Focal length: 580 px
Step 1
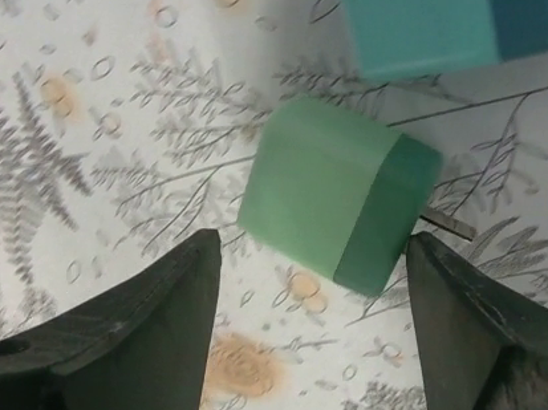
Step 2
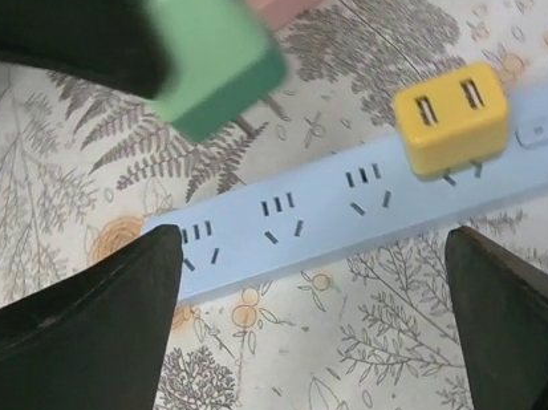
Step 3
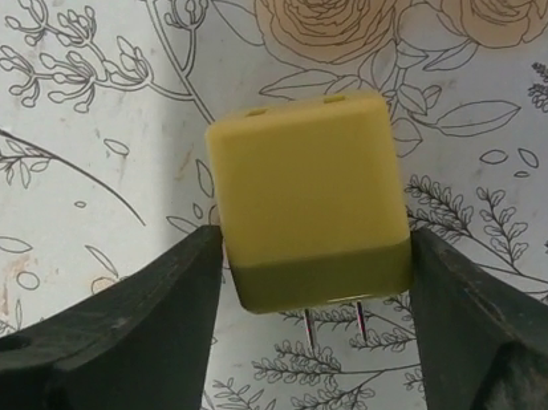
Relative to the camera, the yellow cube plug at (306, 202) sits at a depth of 13.0 cm.
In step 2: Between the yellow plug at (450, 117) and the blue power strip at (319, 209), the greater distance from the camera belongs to the blue power strip.
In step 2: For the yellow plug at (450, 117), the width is 4.0 cm.
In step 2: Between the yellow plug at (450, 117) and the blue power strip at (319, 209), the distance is 7.9 cm.
